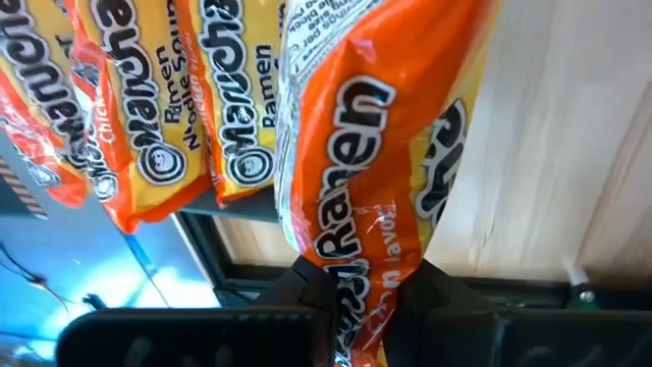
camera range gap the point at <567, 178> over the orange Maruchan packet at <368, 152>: 15.8 cm
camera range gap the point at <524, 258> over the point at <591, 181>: 5.0 cm
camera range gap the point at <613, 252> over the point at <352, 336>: 16.5 cm
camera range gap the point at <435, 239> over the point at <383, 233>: 20.2 cm
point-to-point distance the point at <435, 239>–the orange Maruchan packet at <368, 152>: 23.1 cm
